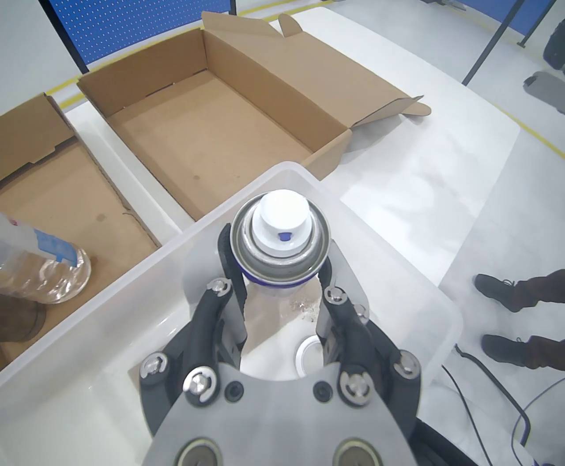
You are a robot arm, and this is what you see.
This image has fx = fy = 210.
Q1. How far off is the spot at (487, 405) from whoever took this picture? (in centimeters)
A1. approx. 82.2 cm

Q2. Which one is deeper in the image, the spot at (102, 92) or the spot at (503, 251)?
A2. the spot at (503, 251)

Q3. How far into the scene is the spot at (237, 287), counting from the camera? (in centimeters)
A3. approx. 10.3 cm

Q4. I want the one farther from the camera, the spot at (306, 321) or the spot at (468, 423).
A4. the spot at (468, 423)

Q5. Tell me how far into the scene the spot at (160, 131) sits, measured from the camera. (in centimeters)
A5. approx. 31.6 cm

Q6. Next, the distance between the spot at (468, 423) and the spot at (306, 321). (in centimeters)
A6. approx. 73.6 cm

